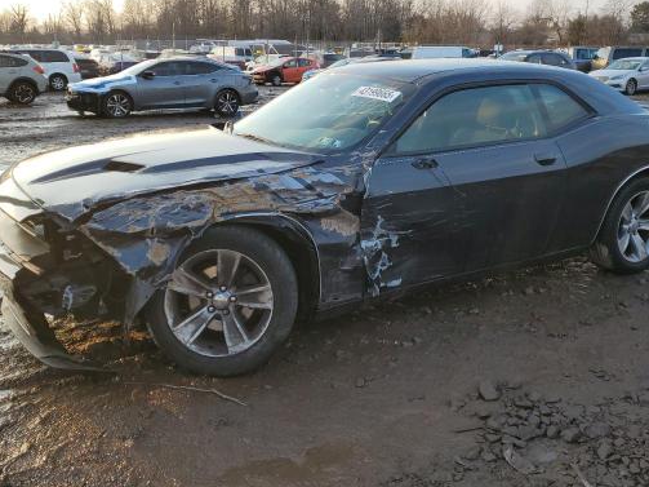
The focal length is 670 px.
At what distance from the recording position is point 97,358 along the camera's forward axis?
3598mm

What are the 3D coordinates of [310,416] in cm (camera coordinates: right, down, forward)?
(-7, 81, 315)

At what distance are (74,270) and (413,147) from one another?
1931 millimetres

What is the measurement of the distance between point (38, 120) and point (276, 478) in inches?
587

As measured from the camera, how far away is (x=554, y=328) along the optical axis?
4.13 m

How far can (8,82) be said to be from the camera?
19.0 meters

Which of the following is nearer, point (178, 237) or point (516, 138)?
point (178, 237)

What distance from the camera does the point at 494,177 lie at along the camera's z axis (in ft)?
13.1

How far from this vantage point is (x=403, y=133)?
12.5ft

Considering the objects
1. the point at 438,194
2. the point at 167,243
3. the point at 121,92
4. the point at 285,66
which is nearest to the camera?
the point at 167,243

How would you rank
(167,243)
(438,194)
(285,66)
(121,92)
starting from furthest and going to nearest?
(285,66) → (121,92) → (438,194) → (167,243)

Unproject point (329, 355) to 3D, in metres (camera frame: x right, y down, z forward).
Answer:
(0.03, 0.63, 3.75)

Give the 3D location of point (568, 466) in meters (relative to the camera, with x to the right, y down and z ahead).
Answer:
(1.02, 0.93, 2.79)

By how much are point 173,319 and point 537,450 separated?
1789 millimetres

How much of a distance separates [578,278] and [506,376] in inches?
70.2

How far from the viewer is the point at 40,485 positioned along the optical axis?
2649 mm

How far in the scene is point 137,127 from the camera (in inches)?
572

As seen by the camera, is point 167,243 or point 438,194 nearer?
point 167,243

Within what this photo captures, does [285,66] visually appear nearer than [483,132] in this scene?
No

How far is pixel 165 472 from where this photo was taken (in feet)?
8.99

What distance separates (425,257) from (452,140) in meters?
0.75

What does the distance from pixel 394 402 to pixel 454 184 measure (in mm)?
1316

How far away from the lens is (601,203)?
4.58 metres
